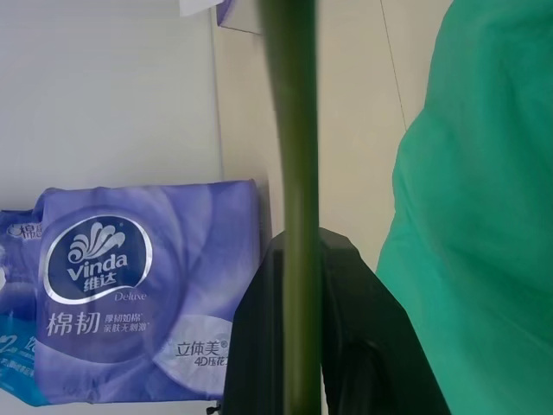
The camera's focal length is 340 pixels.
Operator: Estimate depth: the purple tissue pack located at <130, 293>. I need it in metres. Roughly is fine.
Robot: about 0.36 metres
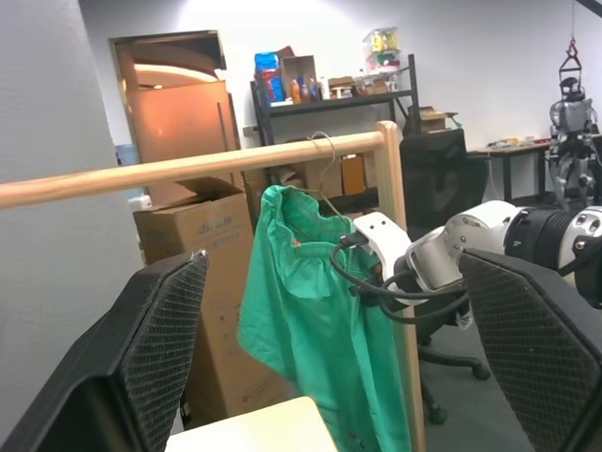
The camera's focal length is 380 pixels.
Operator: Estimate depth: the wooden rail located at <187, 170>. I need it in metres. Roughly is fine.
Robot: about 0.47 metres
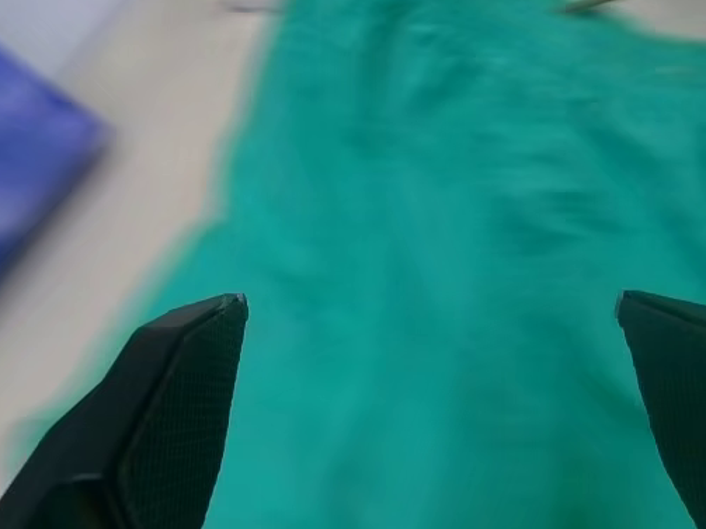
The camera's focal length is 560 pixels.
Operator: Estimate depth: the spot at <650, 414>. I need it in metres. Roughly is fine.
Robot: about 0.09 metres
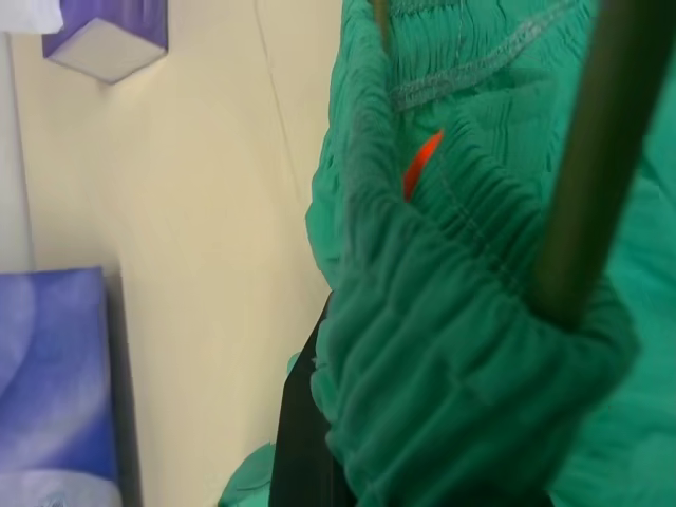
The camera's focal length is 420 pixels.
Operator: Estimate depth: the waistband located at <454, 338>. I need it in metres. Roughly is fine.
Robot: about 0.07 metres
